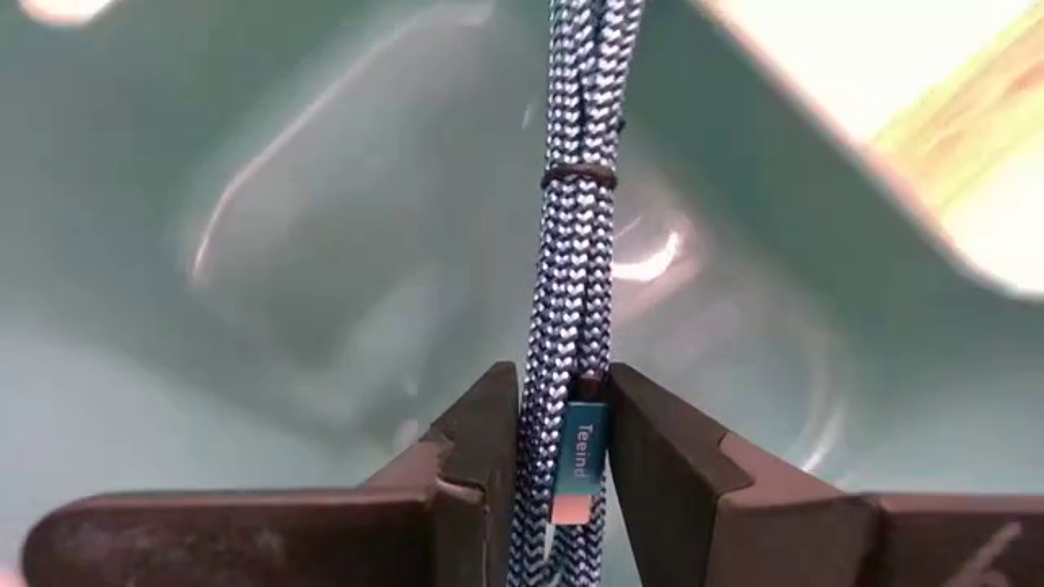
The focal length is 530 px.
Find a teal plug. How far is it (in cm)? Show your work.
Position in the image: (579, 467)
Endpoints: (572, 524), (589, 403)
Size in pixels = sqrt((589 - 572)^2 + (524 - 403)^2) = 122 px
True size: about 2.2 cm
Distance from the camera = focal length * true size / size in pixels = 530 * 2.2 / 122 = 9.6 cm
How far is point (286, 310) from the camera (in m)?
0.144
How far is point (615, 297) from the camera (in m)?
0.152
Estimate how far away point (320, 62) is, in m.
0.149
